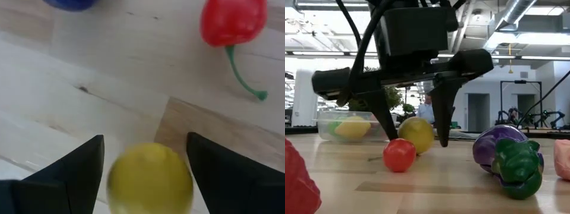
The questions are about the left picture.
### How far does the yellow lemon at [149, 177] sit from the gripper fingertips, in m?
0.032

